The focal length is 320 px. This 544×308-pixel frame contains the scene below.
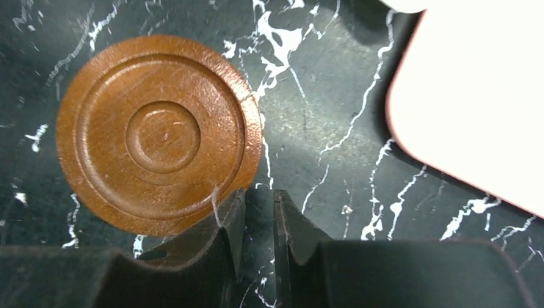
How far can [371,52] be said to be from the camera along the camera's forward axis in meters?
0.195

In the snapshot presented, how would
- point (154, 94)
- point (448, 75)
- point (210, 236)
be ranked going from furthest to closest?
1. point (448, 75)
2. point (154, 94)
3. point (210, 236)

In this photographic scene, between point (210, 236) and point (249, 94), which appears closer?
point (210, 236)

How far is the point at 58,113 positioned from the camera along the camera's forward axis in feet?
0.585

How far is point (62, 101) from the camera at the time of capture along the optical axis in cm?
17.9

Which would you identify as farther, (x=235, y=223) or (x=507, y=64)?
(x=507, y=64)

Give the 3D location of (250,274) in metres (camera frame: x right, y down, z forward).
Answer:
(-0.013, 0.072, 0.189)

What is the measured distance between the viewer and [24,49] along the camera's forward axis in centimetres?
17.6

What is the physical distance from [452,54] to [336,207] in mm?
119

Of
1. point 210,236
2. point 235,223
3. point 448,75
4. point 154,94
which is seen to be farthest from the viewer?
point 448,75

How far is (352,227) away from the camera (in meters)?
0.195

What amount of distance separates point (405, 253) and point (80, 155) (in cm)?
18.0

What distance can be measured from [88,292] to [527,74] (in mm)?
257

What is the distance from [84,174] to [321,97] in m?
0.139

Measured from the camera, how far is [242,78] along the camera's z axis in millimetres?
178

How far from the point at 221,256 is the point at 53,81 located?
15.1cm

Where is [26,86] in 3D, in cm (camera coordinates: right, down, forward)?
(-13.7, -3.7, 17.7)

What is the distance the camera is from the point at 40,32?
177mm

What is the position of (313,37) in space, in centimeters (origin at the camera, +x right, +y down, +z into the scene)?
(2.5, -7.0, 19.1)

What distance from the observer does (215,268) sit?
0.091 meters

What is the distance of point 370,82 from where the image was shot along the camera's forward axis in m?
0.195

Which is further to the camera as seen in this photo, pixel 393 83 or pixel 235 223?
pixel 393 83

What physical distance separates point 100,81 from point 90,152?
0.039m
